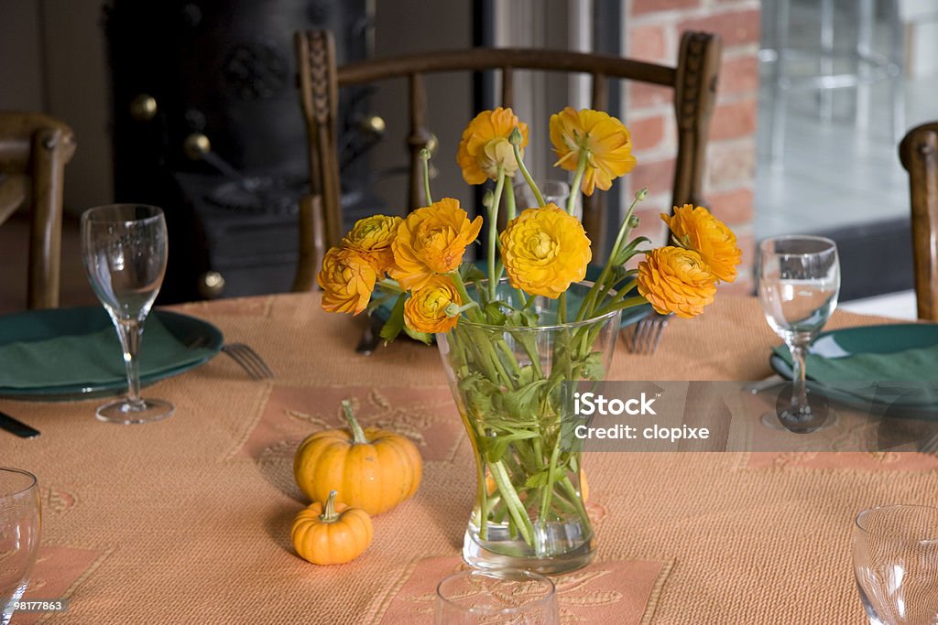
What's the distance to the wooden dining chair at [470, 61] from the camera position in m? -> The depth is 2.0 m.
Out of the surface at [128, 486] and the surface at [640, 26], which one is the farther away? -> The more distant is the surface at [640, 26].
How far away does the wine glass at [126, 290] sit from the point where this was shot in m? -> Somewhere near 1.4 m.
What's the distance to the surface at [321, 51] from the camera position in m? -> 1.9 m.
